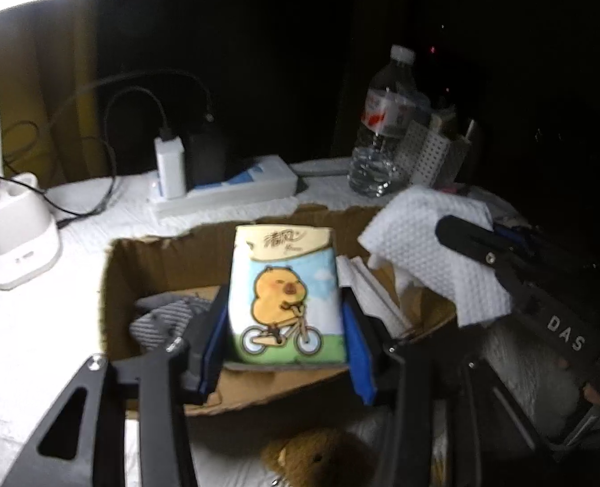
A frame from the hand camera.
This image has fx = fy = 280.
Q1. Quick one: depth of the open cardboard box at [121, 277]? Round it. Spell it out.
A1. Seventeen centimetres.

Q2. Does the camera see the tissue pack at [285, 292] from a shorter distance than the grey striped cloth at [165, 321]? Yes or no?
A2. Yes.

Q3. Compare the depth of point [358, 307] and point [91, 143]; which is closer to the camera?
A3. Point [358, 307].

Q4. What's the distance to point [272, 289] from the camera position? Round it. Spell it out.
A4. Ten centimetres.

